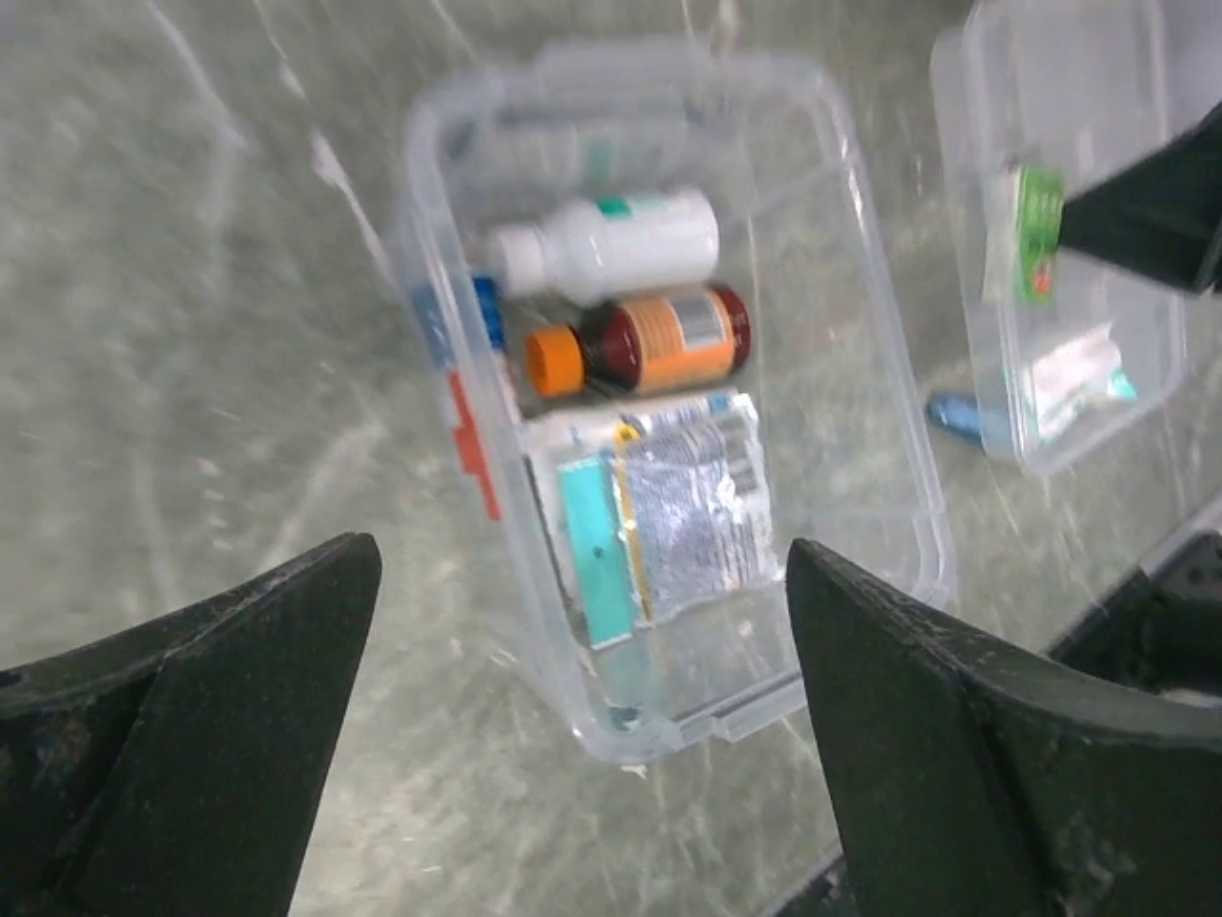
Operator: will need to grip the white bottle, how wide is it
Robot: Roughly 0.040 m.
Operator: depth from camera for the white bottle
Robot: The white bottle sits about 0.324 m away.
Operator: Longest visible extent of the white bottle?
Robot: My estimate is 0.104 m.
